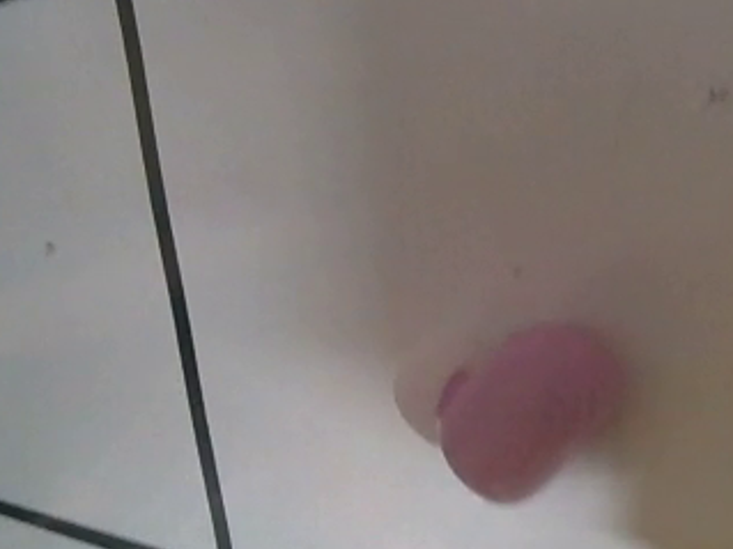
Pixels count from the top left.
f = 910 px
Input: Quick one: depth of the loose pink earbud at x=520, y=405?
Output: The camera is 9.4 centimeters from the loose pink earbud at x=520, y=405.
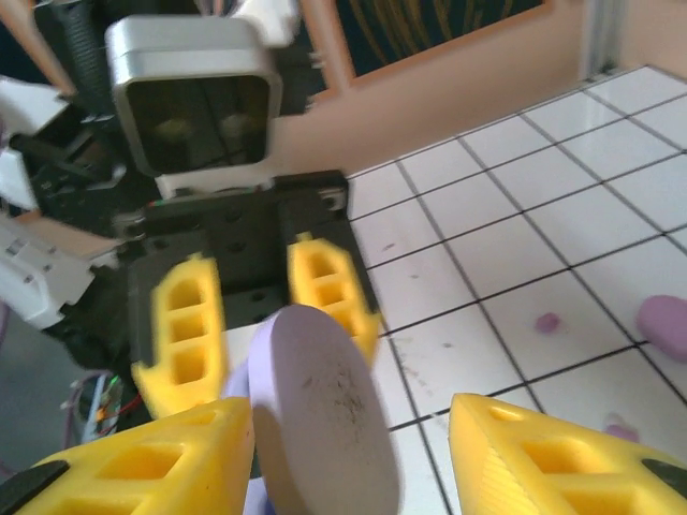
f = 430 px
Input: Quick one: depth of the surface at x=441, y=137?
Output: The camera is 67.0 centimeters from the surface at x=441, y=137.
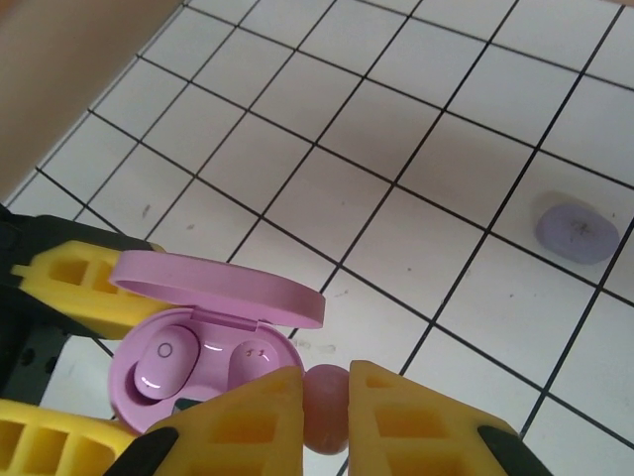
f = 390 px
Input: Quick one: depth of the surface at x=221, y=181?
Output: The camera is 43.7 centimeters from the surface at x=221, y=181.
